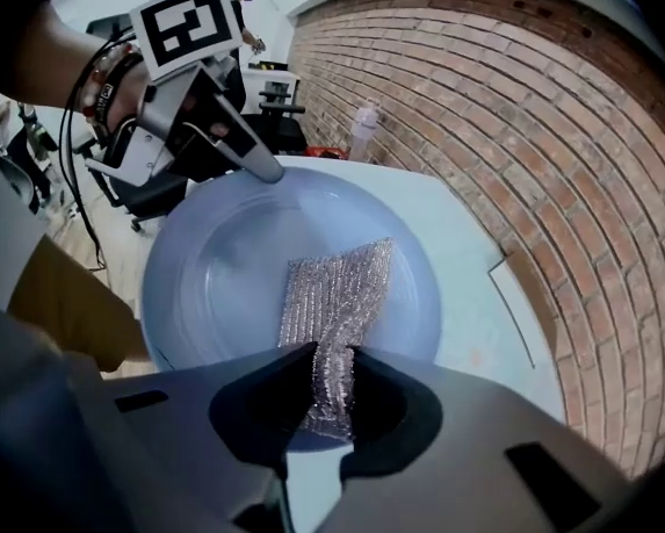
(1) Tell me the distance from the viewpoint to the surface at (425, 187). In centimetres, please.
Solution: 37.5 cm.
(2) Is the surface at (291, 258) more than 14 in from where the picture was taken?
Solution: No.
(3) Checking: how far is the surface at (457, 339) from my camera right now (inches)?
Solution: 7.2 in.
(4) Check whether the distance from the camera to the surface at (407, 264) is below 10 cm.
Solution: No.
